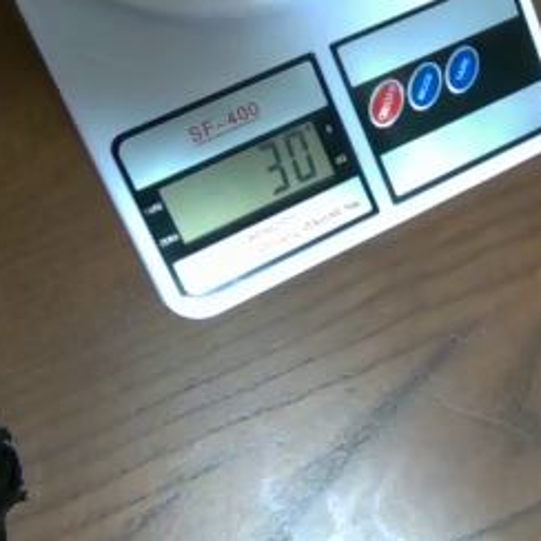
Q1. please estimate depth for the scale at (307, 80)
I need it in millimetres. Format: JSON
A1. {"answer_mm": 223}

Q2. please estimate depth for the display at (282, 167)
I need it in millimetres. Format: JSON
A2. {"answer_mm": 225}

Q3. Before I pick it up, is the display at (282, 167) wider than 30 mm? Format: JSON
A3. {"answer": false}

